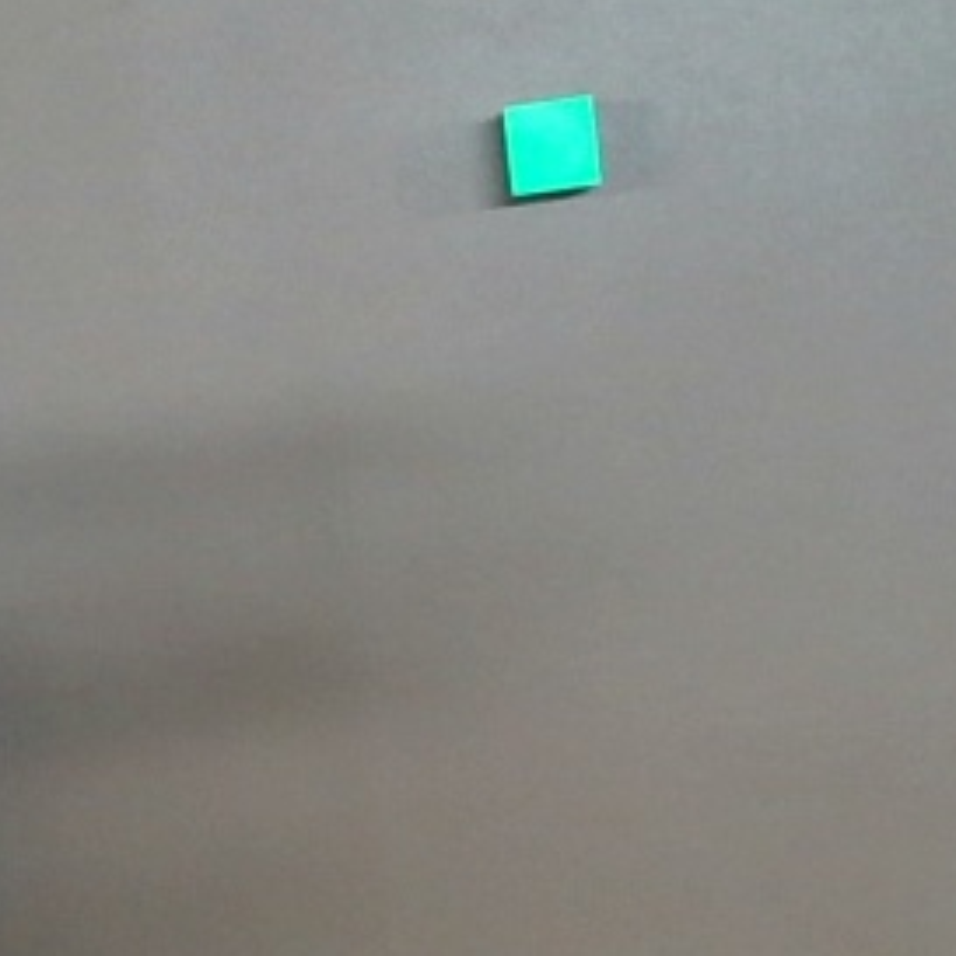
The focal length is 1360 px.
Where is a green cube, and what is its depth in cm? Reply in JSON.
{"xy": [548, 131], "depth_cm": 54.3}
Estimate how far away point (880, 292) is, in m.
0.567
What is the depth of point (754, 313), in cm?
57.4
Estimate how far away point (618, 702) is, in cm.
62.0
